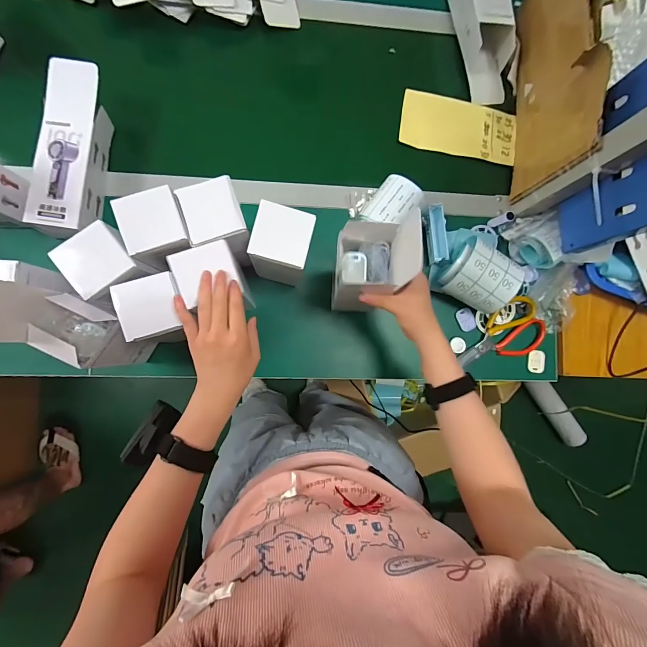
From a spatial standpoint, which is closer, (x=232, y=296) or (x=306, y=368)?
(x=232, y=296)

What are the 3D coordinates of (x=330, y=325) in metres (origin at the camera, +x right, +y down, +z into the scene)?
(0.013, 0.004, 0.611)

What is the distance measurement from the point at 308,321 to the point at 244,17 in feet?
1.75

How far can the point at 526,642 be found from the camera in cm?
14.2

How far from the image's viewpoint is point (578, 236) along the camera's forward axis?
0.53 m

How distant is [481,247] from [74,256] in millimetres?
558

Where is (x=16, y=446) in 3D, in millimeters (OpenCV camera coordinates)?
(-963, 385, 1058)

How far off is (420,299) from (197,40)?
0.67 m

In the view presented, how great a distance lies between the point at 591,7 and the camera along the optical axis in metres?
0.46

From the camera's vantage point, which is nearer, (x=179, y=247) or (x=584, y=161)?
(x=179, y=247)

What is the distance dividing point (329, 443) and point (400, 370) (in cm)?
19.2

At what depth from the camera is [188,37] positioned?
2.100 feet

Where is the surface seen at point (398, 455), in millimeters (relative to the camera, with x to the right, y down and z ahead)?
(109, 190, 487)

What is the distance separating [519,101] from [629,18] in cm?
16.0

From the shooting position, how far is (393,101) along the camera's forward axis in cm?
67.2

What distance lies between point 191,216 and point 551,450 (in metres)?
1.67

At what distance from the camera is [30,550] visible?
109.7 cm

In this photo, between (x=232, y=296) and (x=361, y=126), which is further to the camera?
(x=361, y=126)

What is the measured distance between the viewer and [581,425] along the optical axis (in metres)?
1.31

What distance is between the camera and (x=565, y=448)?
140.4 centimetres

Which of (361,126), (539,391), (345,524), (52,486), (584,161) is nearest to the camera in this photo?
(345,524)

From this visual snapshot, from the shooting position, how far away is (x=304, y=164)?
0.79 metres

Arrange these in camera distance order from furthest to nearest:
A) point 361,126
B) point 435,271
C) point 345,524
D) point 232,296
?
point 361,126, point 435,271, point 232,296, point 345,524
